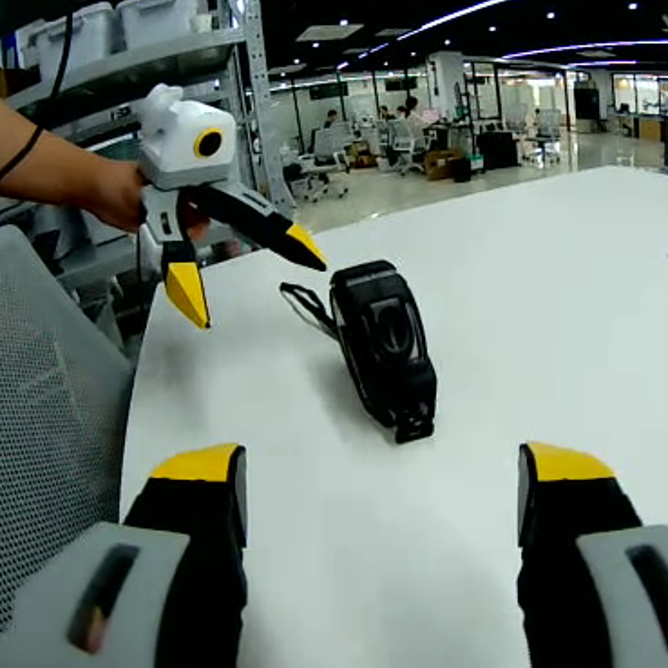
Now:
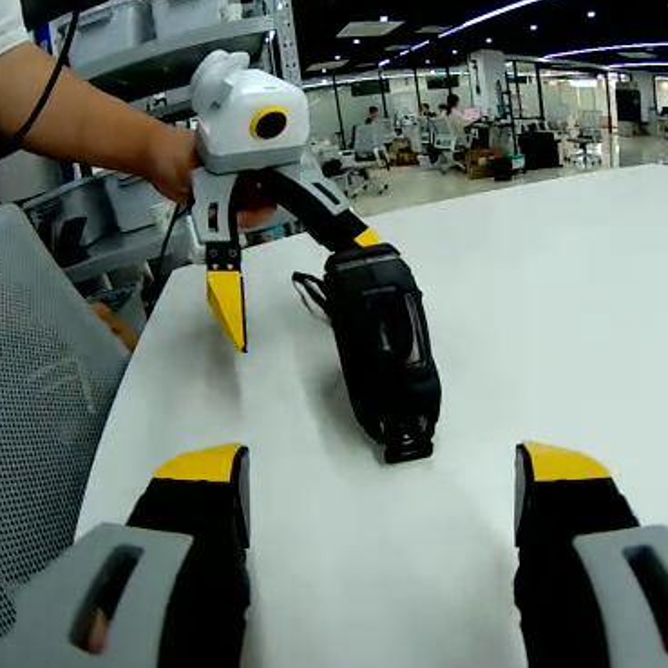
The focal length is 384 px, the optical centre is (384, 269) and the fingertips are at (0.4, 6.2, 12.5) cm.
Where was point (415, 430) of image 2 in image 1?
[418, 414]
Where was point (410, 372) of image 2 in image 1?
[411, 367]
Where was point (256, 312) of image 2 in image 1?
[253, 320]
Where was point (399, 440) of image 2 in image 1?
[407, 423]
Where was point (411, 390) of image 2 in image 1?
[413, 381]
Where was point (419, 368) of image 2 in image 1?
[418, 363]
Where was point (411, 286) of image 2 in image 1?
[409, 296]
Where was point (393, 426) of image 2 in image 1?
[400, 412]
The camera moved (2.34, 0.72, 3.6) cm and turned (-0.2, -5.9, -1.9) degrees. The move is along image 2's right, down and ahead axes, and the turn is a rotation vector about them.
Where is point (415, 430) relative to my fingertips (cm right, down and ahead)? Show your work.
Match in image 1: (418, 414)
Lens distortion: small
With the camera's turn undone = (418, 414) rotated by (0.2, 5.9, 1.9) degrees = (453, 416)
Shift in x = 453 - 415 = 38 px
Pixels from centre = 453 - 384 = 69 px
Depth = (focal length * move right - pixels from centre * move ahead) / shift = (384 * 2.34 - 69 * 3.6) / 38 = (898.56 - 248.4) / 38 = 650.16 / 38 = 17.1 cm
Right of the camera ≈ 1.5 cm
Down from the camera ≈ 7.7 cm
From the fingertips = (right, down, depth) - fingertips = (1.5, 7.7, 17.1) - (0.4, 6.2, 12.5) = (1.1, 1.5, 4.6) cm
Between the fingers? no
